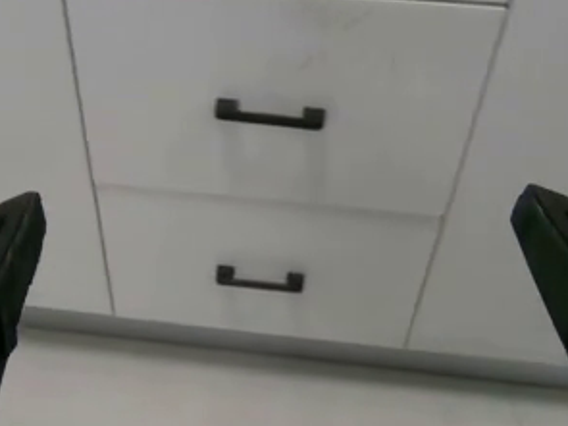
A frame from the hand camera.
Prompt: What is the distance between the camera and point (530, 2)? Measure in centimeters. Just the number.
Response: 53.5

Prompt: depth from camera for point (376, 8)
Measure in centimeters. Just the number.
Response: 54.4

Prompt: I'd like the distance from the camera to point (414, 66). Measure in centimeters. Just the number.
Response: 57.2

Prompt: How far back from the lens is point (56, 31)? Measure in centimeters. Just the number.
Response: 57.6

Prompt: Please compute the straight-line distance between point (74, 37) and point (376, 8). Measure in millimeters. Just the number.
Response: 271

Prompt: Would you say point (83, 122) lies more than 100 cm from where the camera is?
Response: no

